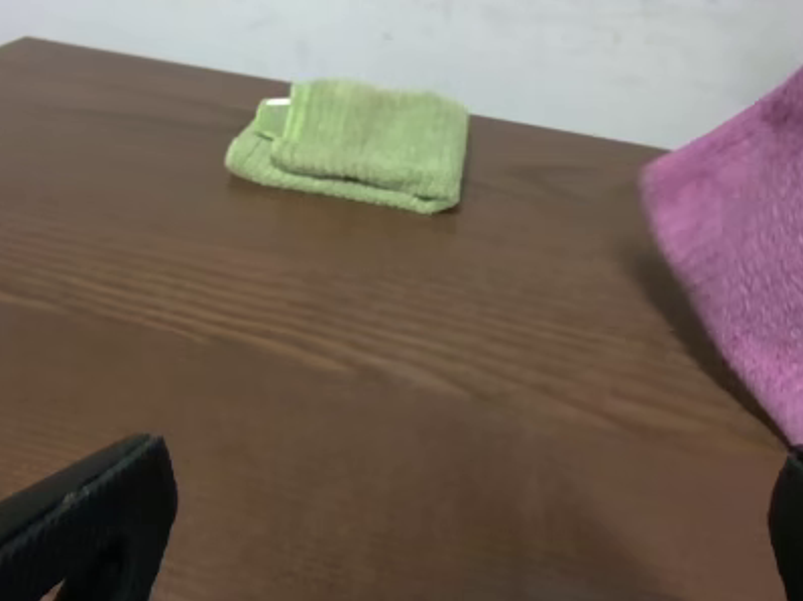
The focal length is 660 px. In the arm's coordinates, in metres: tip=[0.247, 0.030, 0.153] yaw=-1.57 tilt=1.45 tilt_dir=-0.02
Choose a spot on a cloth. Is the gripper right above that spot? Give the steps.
Cloth: at (364, 142)
Going straight down, the gripper lands: below the picture
Gap right in the picture ≈ -0.062 m
Gap up in the picture ≈ 0.382 m
Picture right, in the arm's axes = (cos(yaw), sin(yaw)) = (cos(-1.57), sin(-1.57)) = (0.001, -1.000)
Picture up, in the arm's axes = (-sin(yaw), cos(yaw)) = (1.000, 0.001)
Move = gap right × picture right + gap up × picture up = -0.062 × (0.001, -1.000) + 0.382 × (1.000, 0.001) = (0.382, 0.062) m
New position = tip + move = (0.247, 0.030) + (0.382, 0.062) = (0.629, 0.092) m
Distance to move = √(0.382² + 0.062²) = 0.387 m
Lined up (within 0.02 m)? 0.387 ≥ 0.02, so no
